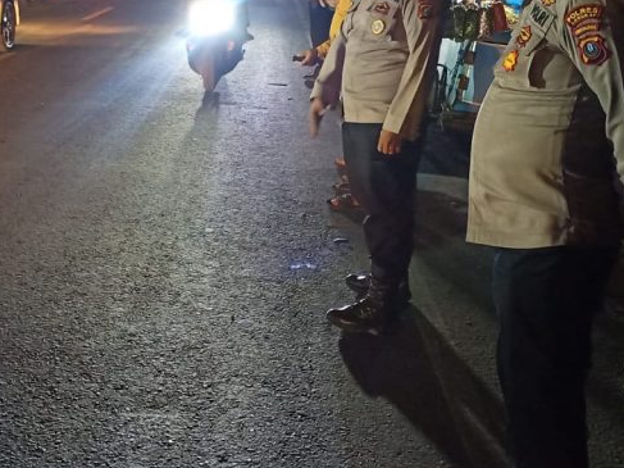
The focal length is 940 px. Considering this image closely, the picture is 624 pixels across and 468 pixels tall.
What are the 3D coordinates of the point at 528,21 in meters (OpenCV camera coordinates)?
(0.59, -0.58, 2.58)

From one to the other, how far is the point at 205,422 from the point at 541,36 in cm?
196

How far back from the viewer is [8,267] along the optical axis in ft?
16.6

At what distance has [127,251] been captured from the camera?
17.7ft

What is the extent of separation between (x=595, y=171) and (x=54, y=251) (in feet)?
11.7

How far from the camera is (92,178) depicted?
22.4 feet

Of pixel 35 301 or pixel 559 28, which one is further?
pixel 35 301

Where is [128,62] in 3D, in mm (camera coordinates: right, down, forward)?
(-2523, -2360, 12670)

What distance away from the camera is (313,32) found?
1183 centimetres

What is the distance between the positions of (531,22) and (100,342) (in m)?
2.52

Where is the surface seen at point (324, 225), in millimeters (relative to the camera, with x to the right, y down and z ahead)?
(79, -62, 6096)

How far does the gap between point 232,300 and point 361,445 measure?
1.45 meters

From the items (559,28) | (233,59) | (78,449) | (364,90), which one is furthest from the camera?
(233,59)

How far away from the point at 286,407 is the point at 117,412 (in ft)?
2.17

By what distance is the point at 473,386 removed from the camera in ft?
13.3

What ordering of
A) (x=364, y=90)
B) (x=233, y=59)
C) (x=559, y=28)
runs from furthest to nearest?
(x=233, y=59)
(x=364, y=90)
(x=559, y=28)

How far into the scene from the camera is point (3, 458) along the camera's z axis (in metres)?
3.30

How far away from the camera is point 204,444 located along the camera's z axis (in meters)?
3.48

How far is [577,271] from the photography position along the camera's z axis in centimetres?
262

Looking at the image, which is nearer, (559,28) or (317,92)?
(559,28)

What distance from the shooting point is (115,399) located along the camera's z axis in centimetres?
376

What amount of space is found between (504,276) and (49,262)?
3167 mm

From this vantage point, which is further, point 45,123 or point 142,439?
point 45,123
